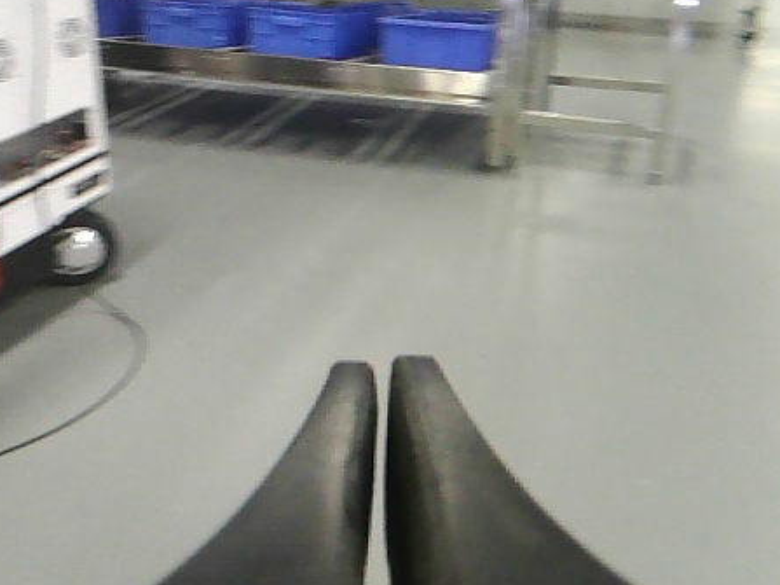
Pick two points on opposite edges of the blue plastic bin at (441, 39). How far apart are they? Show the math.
Real span ~ 36.8 cm
Endpoints: (380, 37), (495, 42)
Span in pixels = sqrt((495 - 380)**2 + (42 - 37)**2) = 115 px
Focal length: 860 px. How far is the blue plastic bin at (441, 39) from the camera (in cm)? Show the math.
Distance from the camera = focal length * real span / span in pixels = 860 * 36.8 / 115 = 275.2 cm
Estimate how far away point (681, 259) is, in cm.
232.4
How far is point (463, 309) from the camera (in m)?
2.067
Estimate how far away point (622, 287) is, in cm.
218.0
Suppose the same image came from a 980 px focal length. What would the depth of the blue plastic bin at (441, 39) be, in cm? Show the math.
Distance from the camera = focal length * real span / span in pixels = 980 * 36.8 / 115 = 313.6 cm
